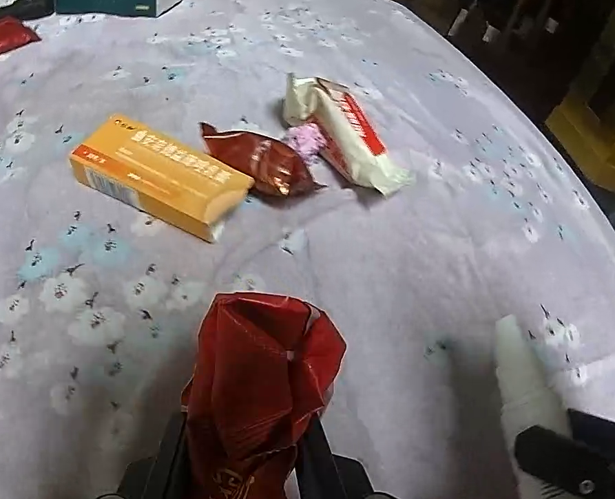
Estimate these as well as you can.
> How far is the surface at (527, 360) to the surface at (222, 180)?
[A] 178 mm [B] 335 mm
A
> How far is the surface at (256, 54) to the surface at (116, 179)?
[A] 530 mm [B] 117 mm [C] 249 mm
C
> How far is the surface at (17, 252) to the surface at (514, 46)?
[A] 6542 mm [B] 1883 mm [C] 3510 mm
C
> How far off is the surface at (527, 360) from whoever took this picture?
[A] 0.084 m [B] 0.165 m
B
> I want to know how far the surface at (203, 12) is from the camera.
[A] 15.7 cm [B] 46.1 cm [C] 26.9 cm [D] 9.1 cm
B
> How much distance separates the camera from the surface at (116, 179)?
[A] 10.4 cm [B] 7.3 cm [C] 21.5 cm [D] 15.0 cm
C
